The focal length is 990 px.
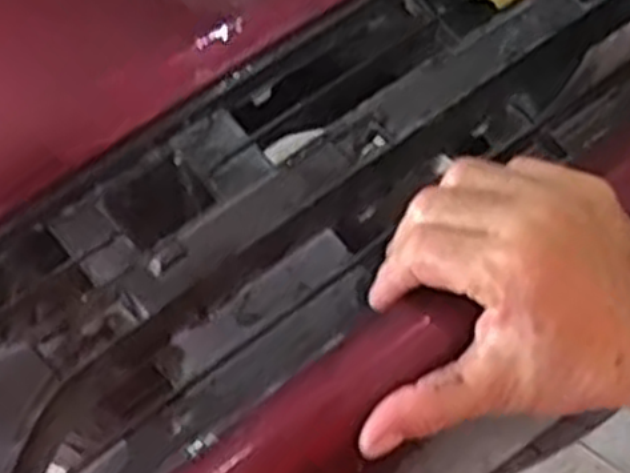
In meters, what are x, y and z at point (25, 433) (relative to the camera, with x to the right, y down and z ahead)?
(-0.124, 0.086, 0.430)

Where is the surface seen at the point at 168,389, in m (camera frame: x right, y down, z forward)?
(-0.067, 0.072, 0.460)

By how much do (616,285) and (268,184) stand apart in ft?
0.564

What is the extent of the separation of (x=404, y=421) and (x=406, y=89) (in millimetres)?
180

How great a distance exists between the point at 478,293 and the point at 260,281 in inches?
4.99

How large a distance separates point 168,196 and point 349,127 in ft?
0.328

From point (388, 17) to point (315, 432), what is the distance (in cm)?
25.6

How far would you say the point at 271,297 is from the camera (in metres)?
0.479

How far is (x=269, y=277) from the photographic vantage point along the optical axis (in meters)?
0.485

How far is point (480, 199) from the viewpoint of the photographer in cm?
41.5

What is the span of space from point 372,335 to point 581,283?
10.0 cm

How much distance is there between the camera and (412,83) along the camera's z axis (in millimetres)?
502

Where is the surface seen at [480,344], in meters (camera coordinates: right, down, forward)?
(0.070, 0.046, 0.410)

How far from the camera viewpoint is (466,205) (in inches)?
16.22

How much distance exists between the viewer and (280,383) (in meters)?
0.446

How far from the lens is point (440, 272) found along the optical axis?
0.405m

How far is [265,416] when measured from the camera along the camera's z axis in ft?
1.435

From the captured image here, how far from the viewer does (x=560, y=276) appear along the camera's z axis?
1.267 ft
